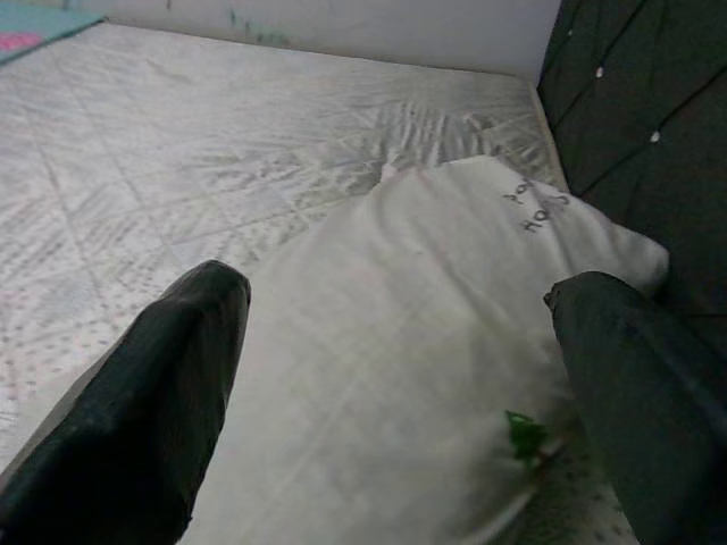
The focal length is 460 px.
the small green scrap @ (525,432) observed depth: 32.3 centimeters
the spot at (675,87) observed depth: 53.2 centimeters
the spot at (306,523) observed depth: 25.2 centimeters
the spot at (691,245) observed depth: 46.3 centimeters
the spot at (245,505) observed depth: 25.8 centimeters
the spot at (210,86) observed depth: 104.7 centimeters
